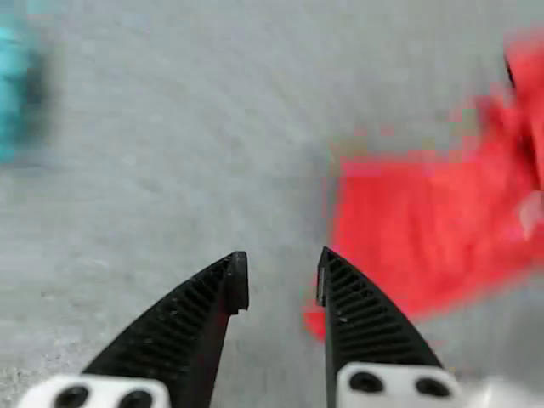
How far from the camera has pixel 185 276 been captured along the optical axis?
29.3cm

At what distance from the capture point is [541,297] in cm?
33.9

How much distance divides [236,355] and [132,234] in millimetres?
121

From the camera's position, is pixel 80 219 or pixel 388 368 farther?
pixel 80 219

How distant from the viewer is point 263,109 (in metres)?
0.32

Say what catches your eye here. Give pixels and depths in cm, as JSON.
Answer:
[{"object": "red shirt", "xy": [425, 230], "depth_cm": 32.0}]

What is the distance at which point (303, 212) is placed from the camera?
12.28 inches

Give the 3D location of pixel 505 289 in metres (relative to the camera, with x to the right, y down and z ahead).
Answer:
(0.210, 0.077, 0.334)

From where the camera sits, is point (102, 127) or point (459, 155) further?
point (459, 155)

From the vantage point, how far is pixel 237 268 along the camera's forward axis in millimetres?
127

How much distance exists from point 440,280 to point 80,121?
307 mm

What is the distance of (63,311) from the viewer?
0.28 metres

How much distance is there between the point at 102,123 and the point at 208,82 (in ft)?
0.29

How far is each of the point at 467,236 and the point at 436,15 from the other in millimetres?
201

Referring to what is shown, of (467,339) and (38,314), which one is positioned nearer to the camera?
(38,314)

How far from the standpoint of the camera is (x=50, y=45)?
29.3cm

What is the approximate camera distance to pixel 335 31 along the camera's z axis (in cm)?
33.4

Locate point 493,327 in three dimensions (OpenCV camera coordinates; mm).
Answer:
(197, 109, 329)
